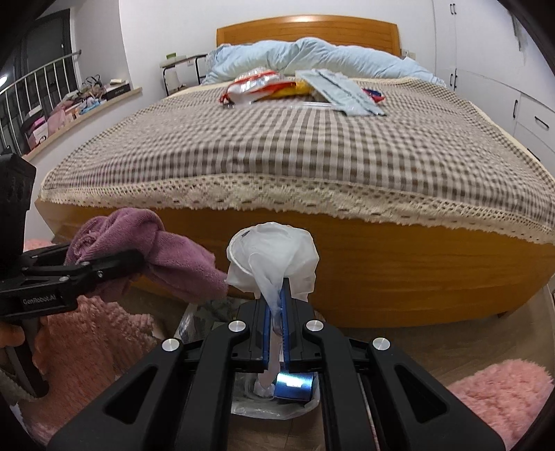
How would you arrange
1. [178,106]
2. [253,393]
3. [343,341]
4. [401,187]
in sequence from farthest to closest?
[178,106], [253,393], [401,187], [343,341]

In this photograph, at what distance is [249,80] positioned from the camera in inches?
12.65

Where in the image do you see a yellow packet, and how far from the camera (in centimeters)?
(295,90), 35.1 centimeters

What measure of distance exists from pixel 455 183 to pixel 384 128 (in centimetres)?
11.0

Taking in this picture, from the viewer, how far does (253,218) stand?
0.747ft

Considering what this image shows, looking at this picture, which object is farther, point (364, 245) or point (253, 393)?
point (253, 393)

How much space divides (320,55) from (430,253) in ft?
3.278

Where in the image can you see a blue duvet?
[312,55]

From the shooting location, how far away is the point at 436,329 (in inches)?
16.14

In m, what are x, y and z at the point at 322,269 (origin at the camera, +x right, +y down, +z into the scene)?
(0.062, 0.053, 0.274)

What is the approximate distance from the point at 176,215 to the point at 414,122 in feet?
1.259

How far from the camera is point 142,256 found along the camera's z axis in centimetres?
13.8

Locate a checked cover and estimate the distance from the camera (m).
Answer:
(295, 149), 0.189 m

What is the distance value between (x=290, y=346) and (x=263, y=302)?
0.028m

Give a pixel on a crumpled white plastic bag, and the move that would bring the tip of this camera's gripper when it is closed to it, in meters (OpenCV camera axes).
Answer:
[273,256], offset (-0.002, -0.022, -0.018)

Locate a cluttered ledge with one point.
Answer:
(77, 104)

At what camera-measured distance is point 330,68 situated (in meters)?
0.764

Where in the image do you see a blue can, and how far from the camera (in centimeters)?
(295, 384), 28.3 centimeters

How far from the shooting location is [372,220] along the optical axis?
19.0cm

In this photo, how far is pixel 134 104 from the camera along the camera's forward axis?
1.367 metres

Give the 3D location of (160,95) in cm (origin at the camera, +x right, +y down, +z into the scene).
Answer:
(-115.9, -134.2, 160.4)

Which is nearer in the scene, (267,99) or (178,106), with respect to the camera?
(267,99)

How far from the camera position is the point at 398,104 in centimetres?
35.8
